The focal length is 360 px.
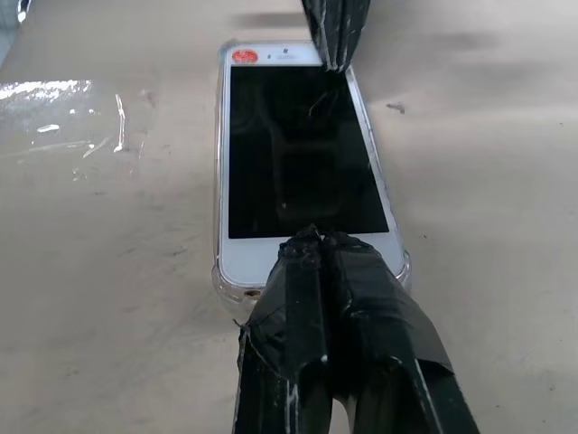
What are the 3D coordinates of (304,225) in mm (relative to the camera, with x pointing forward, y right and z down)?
(110, 6, 3)

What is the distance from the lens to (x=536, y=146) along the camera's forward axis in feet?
0.452

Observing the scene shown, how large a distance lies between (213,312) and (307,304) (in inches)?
1.95

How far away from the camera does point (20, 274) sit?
4.31 inches

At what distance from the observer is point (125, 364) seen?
0.097 meters

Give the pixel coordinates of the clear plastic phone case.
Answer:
(237, 294)

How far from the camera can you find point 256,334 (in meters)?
0.061

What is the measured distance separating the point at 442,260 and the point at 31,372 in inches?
4.85

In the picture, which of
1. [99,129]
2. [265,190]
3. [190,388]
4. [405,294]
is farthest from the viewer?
[99,129]

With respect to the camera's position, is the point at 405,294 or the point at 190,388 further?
the point at 190,388

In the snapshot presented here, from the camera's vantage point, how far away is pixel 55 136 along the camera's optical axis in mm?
138

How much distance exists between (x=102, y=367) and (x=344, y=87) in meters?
0.128

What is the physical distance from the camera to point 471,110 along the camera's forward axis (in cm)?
14.7

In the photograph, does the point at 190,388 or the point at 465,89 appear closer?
the point at 190,388

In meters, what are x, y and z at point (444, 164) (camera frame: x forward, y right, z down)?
(0.133, 0.059, -0.020)

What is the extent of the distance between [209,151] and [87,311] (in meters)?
0.068

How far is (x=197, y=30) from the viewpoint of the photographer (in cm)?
17.1

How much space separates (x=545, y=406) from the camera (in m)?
0.092
